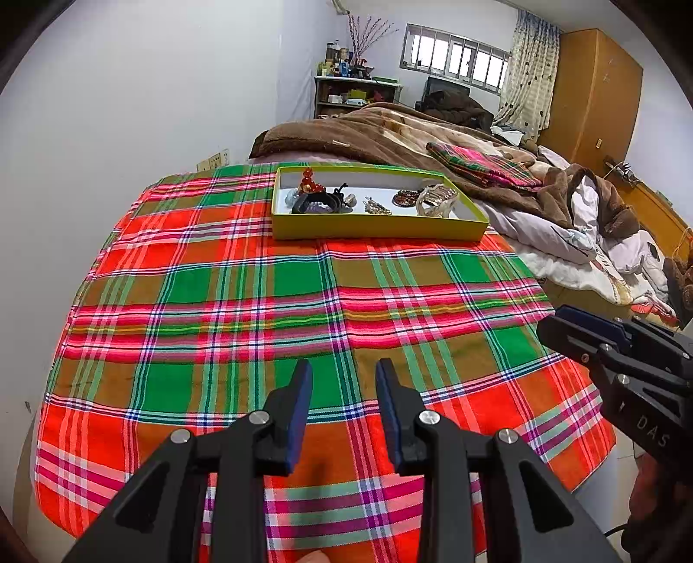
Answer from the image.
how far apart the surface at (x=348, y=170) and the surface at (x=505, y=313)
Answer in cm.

30.3 cm

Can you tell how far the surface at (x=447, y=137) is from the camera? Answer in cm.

97.5 cm

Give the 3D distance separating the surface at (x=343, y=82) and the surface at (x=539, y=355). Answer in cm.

259.1 cm

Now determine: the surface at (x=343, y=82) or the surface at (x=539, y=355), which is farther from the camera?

the surface at (x=343, y=82)

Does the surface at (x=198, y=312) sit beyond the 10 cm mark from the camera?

yes

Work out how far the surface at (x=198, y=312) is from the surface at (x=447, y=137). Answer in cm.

122.0 cm

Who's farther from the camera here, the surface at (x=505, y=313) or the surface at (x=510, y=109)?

the surface at (x=510, y=109)

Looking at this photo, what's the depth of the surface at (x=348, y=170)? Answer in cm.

38.2 cm

